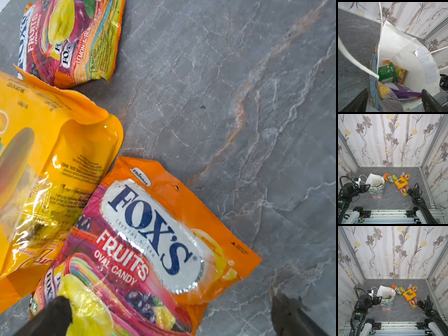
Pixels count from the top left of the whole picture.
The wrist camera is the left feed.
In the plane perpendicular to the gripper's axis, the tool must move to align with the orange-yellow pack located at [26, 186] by 10.5 cm to the left and 1.3 cm up.
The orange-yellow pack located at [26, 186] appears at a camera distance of 16.3 cm.
